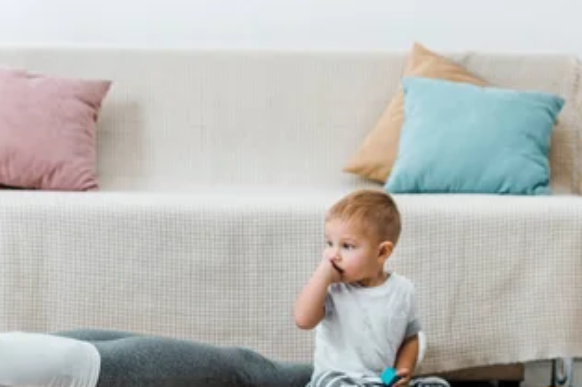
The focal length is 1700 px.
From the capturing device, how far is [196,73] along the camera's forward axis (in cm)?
476

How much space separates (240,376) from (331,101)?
1.33 meters

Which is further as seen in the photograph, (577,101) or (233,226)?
(577,101)

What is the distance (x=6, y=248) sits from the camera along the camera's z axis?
396 cm

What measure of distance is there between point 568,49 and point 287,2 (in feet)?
2.75

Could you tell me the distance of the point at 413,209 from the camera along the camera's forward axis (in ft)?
13.4

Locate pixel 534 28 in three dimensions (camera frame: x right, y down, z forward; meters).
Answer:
(0.72, -0.49, 5.05)

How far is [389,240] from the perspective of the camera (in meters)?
3.61

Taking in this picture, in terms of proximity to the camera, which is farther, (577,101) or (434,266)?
(577,101)

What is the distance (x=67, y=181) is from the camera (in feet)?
14.5

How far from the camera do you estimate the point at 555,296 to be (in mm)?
4113

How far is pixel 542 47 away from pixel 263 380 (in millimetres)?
1803

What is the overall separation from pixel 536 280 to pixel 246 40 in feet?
4.34

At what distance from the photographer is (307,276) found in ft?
13.3

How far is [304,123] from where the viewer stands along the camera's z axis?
15.6 ft

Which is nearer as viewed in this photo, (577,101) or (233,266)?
(233,266)

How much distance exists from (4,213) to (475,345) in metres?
1.16

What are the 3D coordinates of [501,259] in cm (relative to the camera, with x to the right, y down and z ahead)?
(50, 16, 409)

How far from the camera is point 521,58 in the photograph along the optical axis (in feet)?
15.9

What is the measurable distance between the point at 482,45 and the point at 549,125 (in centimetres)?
53

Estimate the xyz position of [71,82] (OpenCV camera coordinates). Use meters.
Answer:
(-0.60, -0.30, 4.60)
